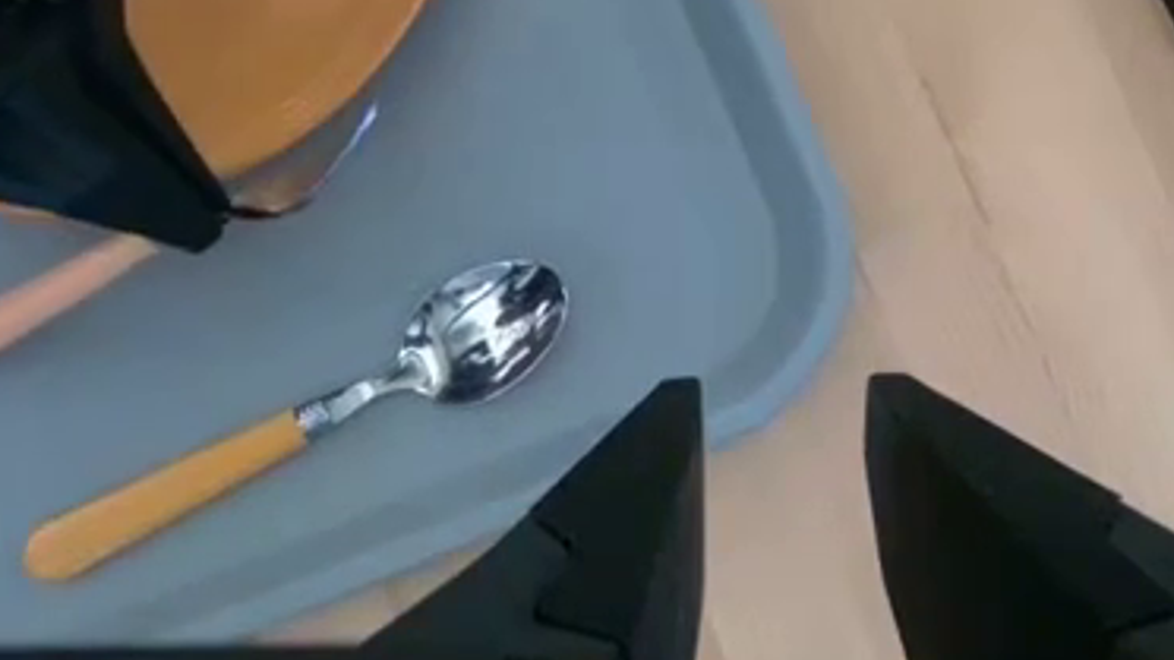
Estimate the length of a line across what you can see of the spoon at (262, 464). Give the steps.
Real size ≈ 18.3 cm
Endpoints: (75, 577), (562, 284)
Apparent size = √((562 - 75)² + (577 - 284)²) = 568 px
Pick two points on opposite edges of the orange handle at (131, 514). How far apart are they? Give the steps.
Real size ≈ 9.7 cm
Endpoints: (25, 568), (302, 429)
Apparent size = √((302 - 25)² + (568 - 429)²) = 310 px
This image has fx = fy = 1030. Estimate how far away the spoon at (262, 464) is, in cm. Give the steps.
Distance = focal length × real size / apparent size = 1030 × 18.3 / 568 = 33.2 cm
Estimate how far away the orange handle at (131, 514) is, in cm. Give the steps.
Distance = focal length × real size / apparent size = 1030 × 9.7 / 310 = 32.2 cm
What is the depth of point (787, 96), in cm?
35.1
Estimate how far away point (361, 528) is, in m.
0.337
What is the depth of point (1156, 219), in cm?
36.6
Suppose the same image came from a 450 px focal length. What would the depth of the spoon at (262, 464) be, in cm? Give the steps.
Distance = focal length × real size / apparent size = 450 × 18.3 / 568 = 14.5 cm
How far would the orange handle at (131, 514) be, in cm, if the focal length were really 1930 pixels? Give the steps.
Distance = focal length × real size / apparent size = 1930 × 9.7 / 310 = 60.4 cm
